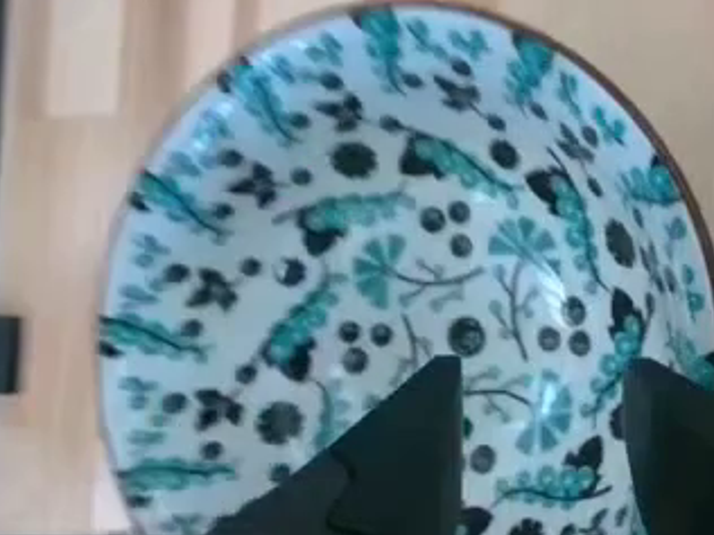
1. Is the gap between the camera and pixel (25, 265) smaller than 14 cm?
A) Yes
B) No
B)
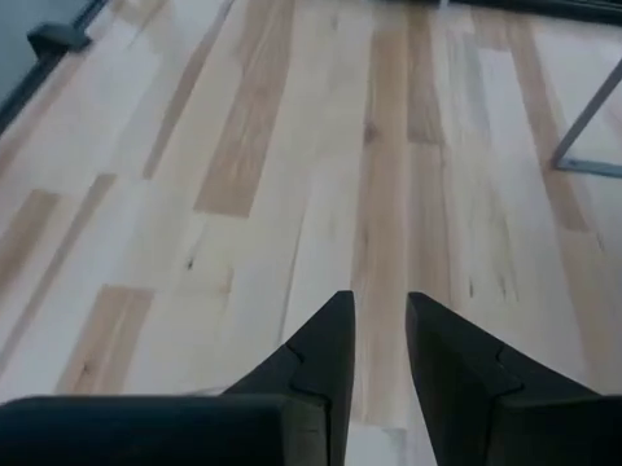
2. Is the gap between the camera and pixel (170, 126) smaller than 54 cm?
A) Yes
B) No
A)
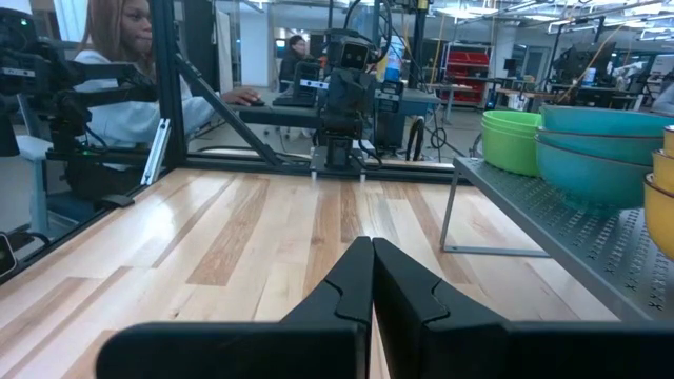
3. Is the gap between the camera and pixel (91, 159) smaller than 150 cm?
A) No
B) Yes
B)
